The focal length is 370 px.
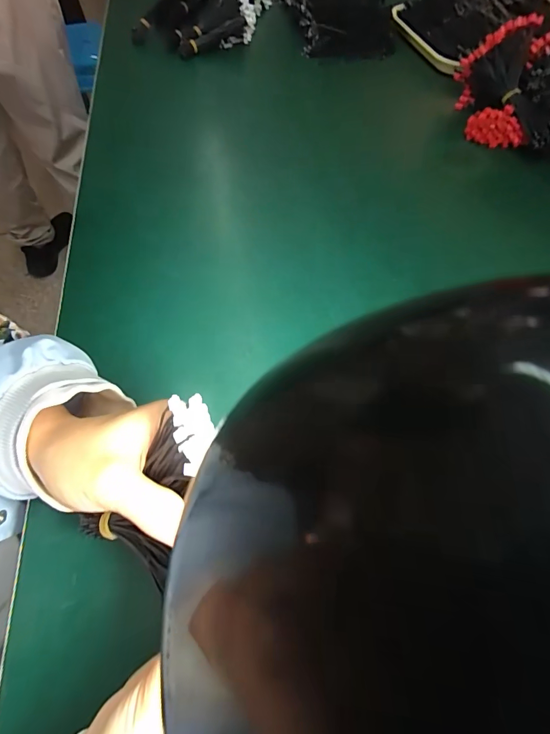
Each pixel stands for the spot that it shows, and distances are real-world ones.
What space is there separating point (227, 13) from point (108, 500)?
705 millimetres

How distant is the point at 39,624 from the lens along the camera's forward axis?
238 millimetres

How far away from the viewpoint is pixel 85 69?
0.975 m

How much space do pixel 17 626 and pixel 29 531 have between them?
0.050m

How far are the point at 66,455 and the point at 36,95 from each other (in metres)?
0.820

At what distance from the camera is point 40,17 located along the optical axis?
542 mm

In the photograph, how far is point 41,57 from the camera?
58.5cm

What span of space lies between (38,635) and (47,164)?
36.11 inches

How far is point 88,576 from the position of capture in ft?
0.817

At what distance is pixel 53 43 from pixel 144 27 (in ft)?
0.770

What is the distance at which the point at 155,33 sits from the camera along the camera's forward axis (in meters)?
0.518

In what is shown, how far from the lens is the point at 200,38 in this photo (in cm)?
50.2

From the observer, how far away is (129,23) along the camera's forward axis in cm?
50.2

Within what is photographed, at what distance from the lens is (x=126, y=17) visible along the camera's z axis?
49.7 cm

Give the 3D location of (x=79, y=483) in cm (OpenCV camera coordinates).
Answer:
(-9.1, 4.8, 17.2)

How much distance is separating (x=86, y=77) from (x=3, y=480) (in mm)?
1312

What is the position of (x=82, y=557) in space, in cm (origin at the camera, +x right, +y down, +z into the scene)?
(-12.8, 11.5, 25.2)

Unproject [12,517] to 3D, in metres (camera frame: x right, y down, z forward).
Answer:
(-0.192, 0.100, 0.272)
